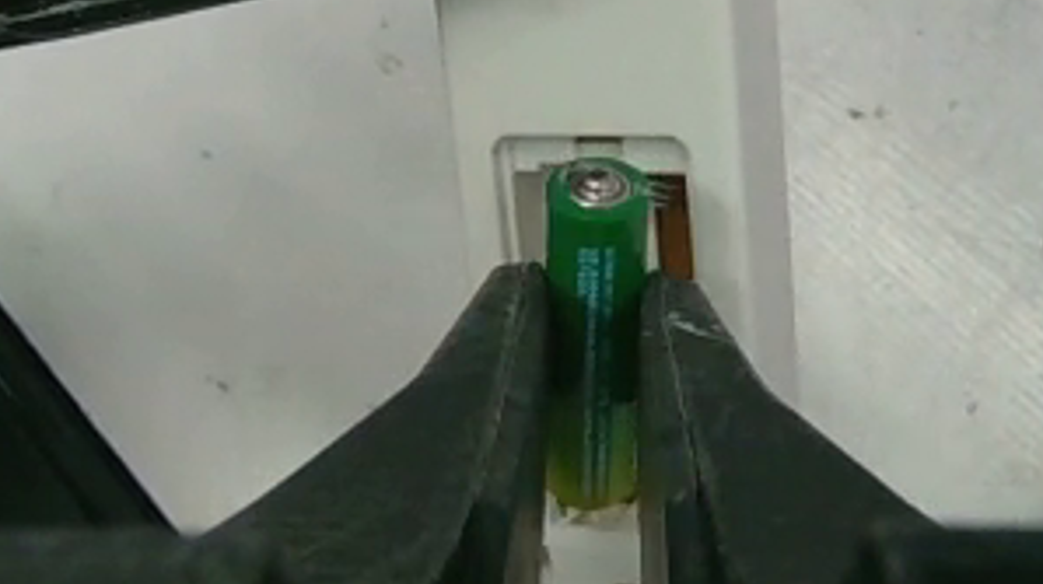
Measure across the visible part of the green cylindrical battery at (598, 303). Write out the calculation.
Real span ≈ 3.7 cm
Endpoints: (598, 162), (598, 505)
Apparent span = 505 − 162 = 343 px
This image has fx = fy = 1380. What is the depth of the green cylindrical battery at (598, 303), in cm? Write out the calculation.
Distance = focal length × real span / apparent span = 1380 × 3.7 / 343 = 14.9 cm
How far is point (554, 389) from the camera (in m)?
0.14
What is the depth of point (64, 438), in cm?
40.5
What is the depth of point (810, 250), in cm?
36.6
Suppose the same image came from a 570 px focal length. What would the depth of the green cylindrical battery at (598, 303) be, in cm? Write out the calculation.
Distance = focal length × real span / apparent span = 570 × 3.7 / 343 = 6.1 cm
